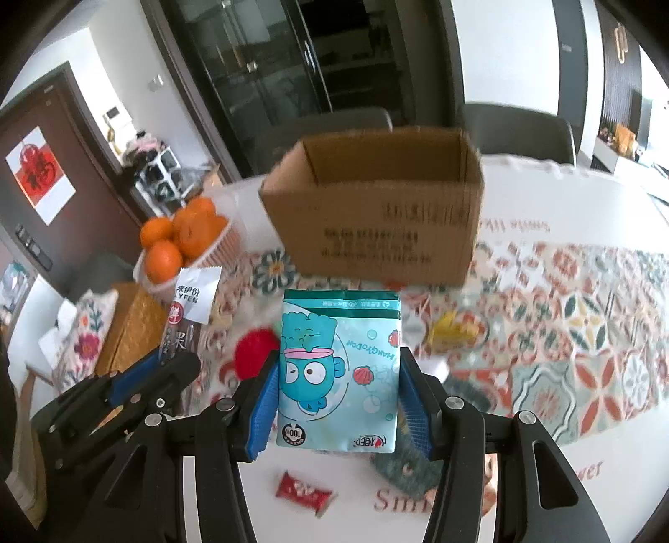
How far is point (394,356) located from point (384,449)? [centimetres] 4.2 centimetres
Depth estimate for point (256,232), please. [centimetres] 48.1 centimetres
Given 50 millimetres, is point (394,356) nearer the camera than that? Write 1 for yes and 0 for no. 0
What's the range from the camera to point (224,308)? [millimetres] 384 millimetres
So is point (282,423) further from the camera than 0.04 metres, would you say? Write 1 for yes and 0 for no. 1
